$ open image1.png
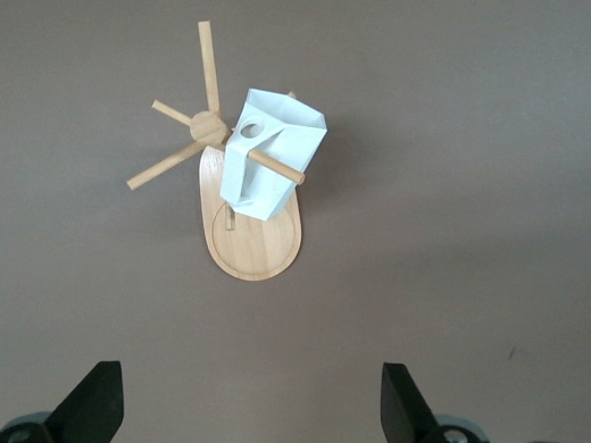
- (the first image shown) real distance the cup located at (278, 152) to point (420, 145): 31.7 centimeters
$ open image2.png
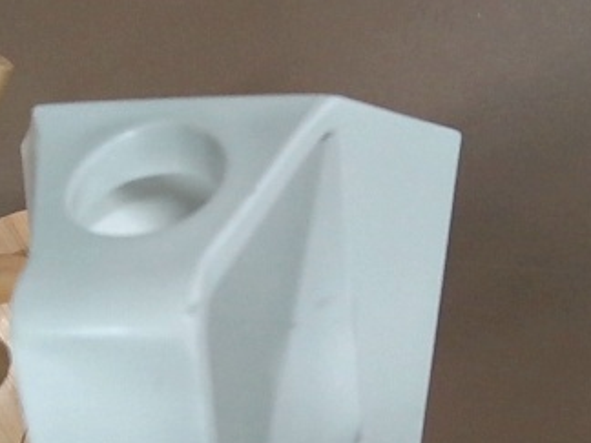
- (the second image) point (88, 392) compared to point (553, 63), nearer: Point (88, 392)
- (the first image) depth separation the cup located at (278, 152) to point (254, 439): 28.7 centimeters
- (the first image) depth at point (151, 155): 62.5 centimeters
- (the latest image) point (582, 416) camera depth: 39.3 centimeters
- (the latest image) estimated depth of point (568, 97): 40.4 centimeters
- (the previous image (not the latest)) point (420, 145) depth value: 63.0 centimeters
